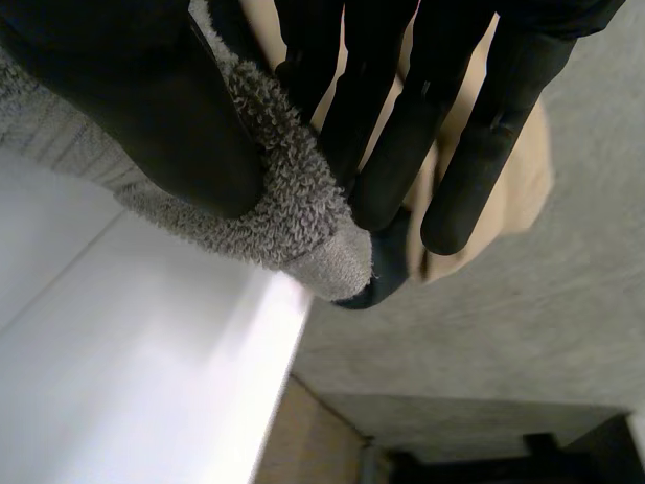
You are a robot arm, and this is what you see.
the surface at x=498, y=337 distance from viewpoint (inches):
36.8
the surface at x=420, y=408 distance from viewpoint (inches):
46.8
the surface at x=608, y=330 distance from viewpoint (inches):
33.3
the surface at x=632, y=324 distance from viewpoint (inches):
32.4
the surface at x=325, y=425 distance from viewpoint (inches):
49.8
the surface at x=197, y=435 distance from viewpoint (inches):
7.2
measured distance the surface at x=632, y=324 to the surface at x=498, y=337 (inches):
10.0
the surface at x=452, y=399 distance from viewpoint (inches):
44.3
